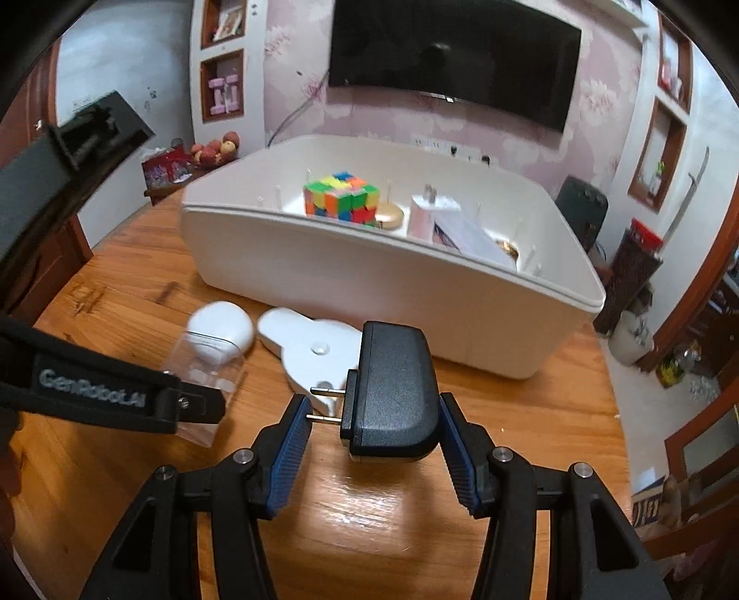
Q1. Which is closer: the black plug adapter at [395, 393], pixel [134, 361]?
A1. Closer: the black plug adapter at [395, 393]

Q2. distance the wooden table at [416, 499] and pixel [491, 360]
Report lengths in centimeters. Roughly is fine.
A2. Estimated: 10 cm.

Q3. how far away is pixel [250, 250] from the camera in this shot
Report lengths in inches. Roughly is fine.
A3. About 7 in.

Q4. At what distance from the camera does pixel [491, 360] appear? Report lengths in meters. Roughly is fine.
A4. I'd estimate 0.18 m.

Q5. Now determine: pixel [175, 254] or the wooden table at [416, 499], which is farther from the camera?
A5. Pixel [175, 254] is farther.

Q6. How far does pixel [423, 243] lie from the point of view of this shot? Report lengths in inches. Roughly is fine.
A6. About 5 in.

